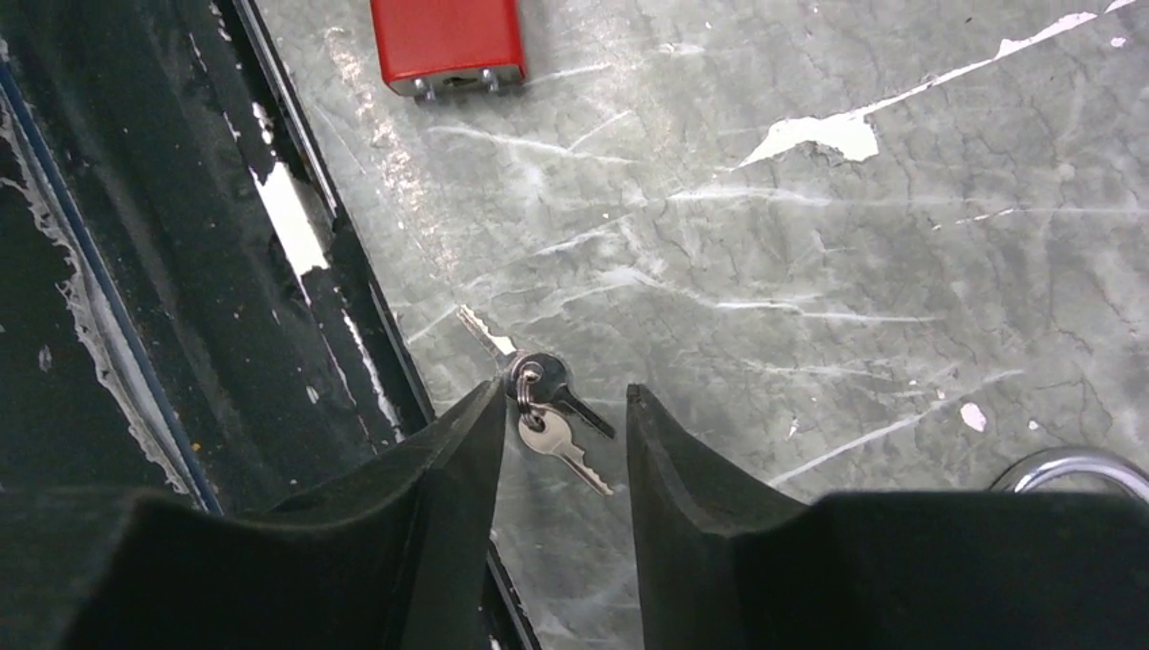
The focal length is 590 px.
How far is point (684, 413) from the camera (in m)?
0.158
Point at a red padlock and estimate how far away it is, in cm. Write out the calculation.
Pixel: (449, 41)
Opposite edges: (378, 49), (522, 49)
Size in pixels = 522 - 378 = 144 px
Physical size: about 3.3 cm
Distance = focal length * physical size / size in pixels = 590 * 3.3 / 144 = 13.5 cm
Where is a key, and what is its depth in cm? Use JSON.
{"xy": [548, 440], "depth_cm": 16.2}
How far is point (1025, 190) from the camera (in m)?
0.146
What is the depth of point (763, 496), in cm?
7.8
